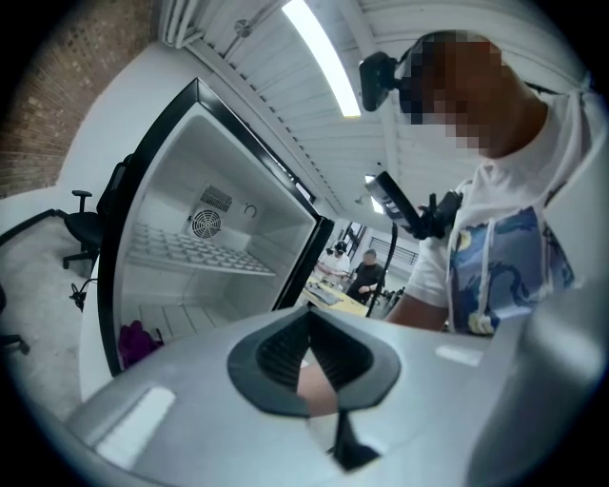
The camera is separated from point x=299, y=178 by 331 cm.
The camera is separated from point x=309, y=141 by 222 cm.
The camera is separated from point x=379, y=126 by 131 cm.
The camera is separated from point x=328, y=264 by 214 cm.
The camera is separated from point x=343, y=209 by 429 cm.
